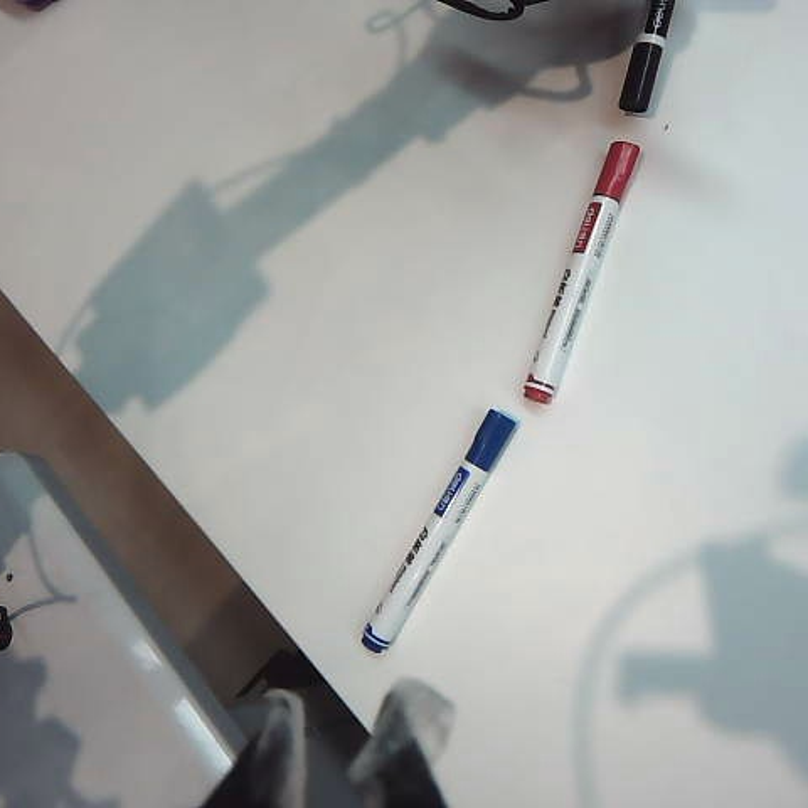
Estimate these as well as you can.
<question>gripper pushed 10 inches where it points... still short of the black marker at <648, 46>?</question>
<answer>Yes.</answer>
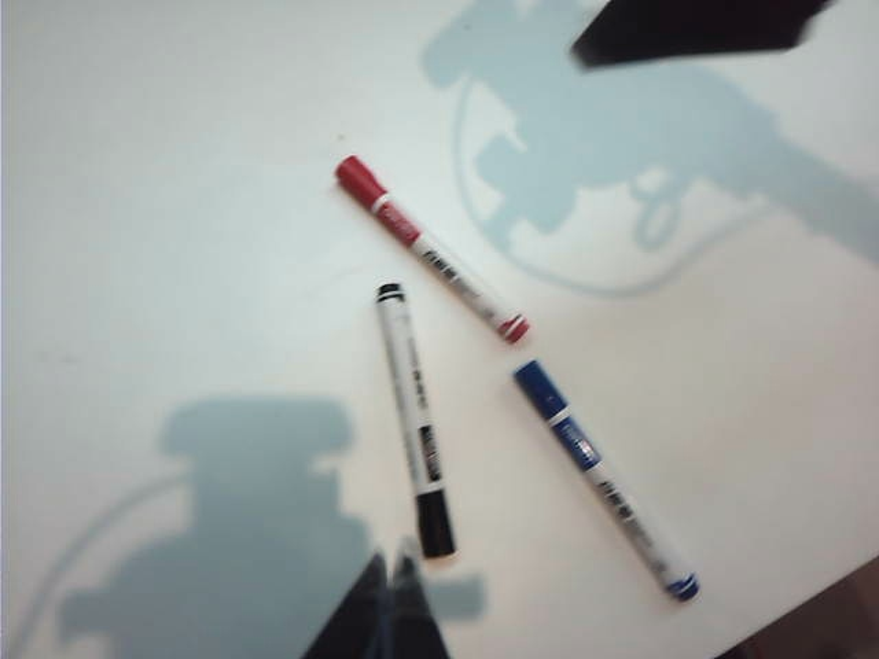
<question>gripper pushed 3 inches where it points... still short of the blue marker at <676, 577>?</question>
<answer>Yes.</answer>
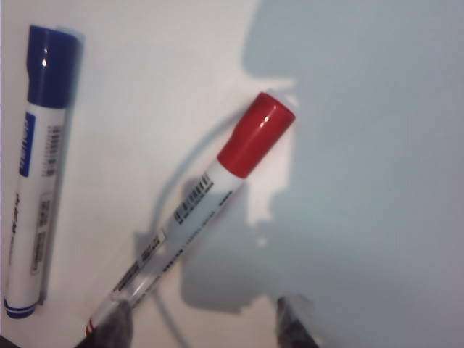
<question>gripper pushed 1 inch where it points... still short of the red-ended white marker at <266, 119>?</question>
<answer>Yes.</answer>
